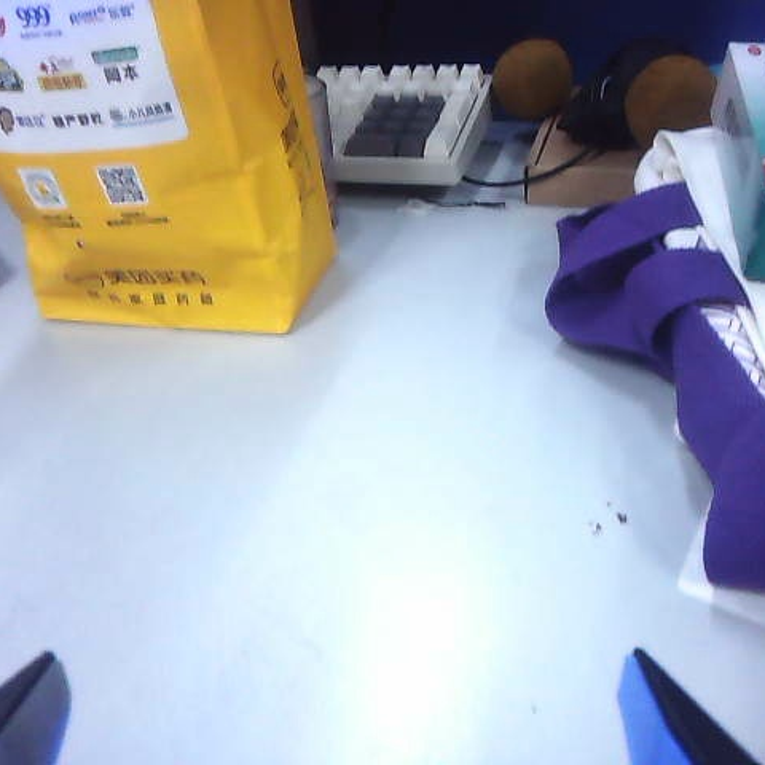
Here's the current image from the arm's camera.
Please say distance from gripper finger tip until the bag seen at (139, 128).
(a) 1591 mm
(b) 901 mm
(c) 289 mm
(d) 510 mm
c
